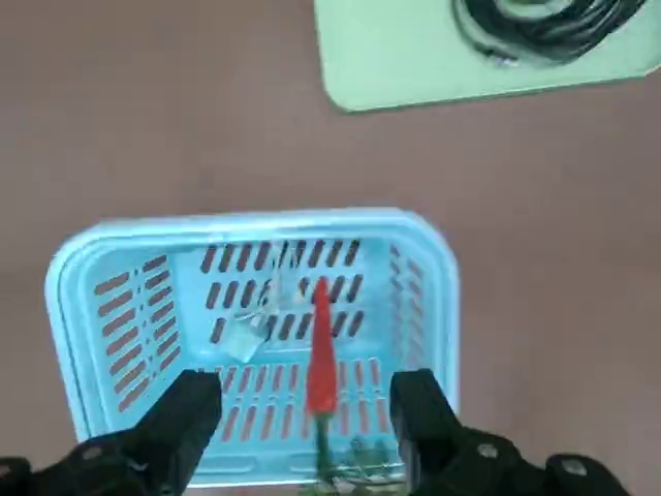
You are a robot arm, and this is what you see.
- The point @ <247, 337> is less than 50 inches from camera, true?
- yes
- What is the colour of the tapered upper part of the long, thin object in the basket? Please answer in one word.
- Red
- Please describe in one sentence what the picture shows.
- A gripper with two dark jaws is positioned over a plastic basket holding a slender item and a translucent item, while a coiled cable rests on a flat surface nearby, all on a brown tabletop.
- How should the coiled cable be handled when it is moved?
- Lift the whole coil gently.
